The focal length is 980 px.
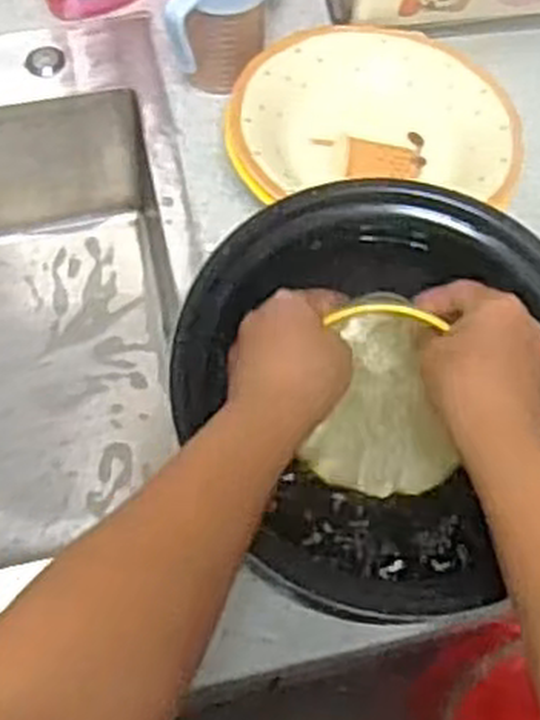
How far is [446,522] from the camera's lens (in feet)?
1.755

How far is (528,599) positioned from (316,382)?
0.141m

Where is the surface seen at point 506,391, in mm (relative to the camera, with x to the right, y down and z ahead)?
(112, 13, 472)

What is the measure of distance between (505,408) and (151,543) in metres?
0.184

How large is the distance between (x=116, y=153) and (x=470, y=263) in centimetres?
46.2

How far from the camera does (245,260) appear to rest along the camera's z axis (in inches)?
21.41

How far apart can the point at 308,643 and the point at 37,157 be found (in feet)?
1.704

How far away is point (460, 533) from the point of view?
1.747ft

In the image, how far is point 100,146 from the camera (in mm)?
907

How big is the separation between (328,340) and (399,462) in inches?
3.70

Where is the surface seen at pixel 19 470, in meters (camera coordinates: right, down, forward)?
(-0.210, 0.089, 0.848)

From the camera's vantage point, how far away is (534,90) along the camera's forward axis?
2.701 ft

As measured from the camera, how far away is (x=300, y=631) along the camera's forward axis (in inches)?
24.51

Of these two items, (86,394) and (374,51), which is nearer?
(374,51)

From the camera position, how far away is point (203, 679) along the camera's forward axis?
598 millimetres

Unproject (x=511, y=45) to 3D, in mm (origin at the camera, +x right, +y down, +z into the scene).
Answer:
(220, -284, 852)

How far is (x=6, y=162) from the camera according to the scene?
2.981 ft

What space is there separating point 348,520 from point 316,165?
0.883ft

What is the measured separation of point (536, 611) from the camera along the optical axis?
407 mm
